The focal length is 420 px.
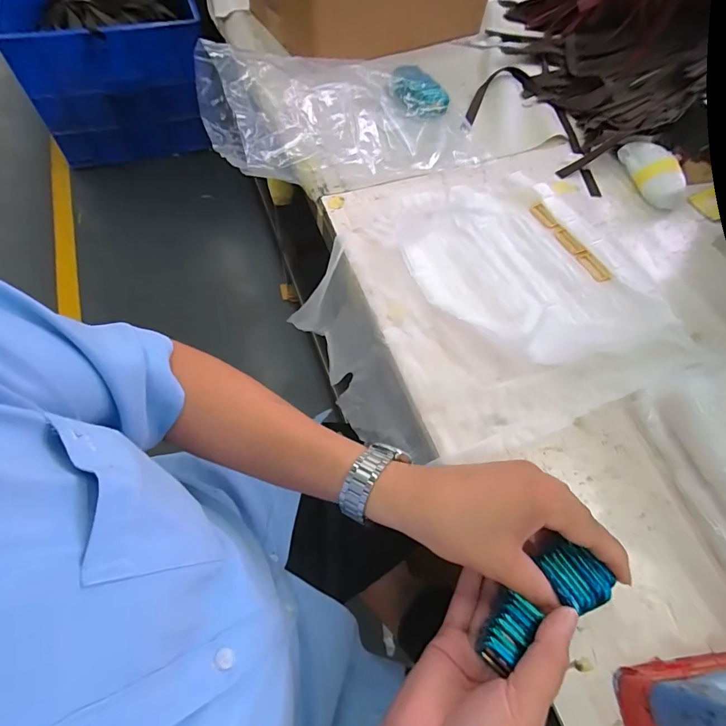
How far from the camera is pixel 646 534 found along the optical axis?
1.217ft

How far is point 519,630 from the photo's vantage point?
0.282 meters

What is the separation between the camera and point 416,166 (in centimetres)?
57.7

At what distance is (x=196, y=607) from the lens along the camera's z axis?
229 mm

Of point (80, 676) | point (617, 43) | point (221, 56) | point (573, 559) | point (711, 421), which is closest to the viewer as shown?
point (80, 676)

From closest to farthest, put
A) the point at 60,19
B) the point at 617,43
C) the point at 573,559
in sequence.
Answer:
the point at 573,559, the point at 617,43, the point at 60,19

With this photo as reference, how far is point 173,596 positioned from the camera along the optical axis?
21.4 cm

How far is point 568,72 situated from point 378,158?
422 mm

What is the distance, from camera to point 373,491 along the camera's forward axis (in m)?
0.295

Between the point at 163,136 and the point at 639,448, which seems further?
the point at 163,136

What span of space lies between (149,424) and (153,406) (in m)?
0.018

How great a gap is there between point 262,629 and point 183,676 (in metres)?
0.074

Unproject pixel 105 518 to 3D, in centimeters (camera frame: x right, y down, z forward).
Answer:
(-11.4, 6.9, 18.6)

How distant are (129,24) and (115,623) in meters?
1.817

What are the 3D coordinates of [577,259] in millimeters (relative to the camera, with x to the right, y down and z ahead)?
(265, -128, 521)

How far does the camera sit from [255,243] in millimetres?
1916

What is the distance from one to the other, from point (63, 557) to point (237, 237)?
194.1 cm

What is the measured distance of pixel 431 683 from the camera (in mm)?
271

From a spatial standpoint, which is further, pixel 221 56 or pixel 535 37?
pixel 535 37

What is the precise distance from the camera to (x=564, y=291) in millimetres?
487

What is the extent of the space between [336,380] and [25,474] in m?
0.366

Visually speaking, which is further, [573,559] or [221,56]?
[221,56]

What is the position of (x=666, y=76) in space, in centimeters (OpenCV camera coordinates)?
(47.8, -45.2, 66.4)
